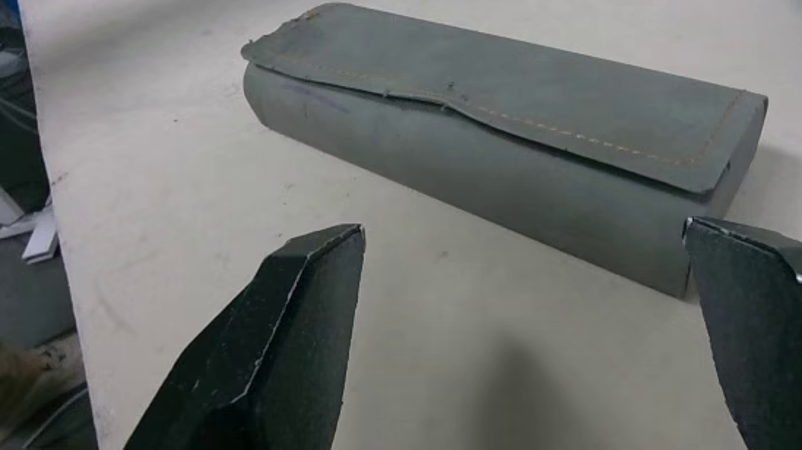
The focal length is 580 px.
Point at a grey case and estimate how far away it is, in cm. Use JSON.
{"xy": [590, 155], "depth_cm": 12.6}
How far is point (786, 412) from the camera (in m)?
0.07
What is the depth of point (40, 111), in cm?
24.1
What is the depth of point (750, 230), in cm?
9.0
